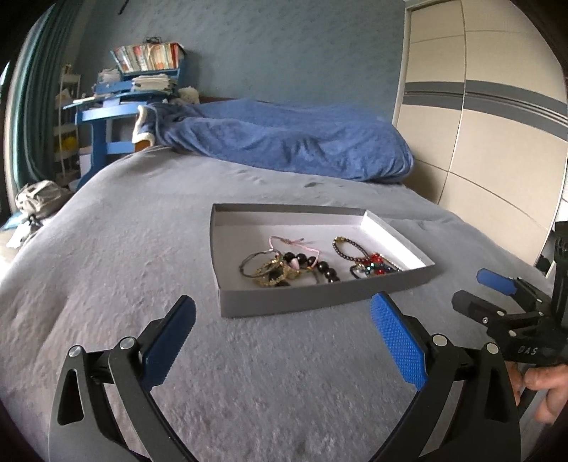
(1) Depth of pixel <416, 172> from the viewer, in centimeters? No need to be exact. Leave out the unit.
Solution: 156
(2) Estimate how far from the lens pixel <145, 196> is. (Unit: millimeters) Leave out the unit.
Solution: 395
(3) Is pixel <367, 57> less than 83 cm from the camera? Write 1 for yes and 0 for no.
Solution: 0
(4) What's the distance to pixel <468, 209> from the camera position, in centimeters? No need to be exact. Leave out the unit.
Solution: 106
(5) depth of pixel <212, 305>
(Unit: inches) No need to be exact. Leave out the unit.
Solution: 8
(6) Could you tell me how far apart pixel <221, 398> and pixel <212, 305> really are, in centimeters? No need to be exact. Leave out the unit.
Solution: 9
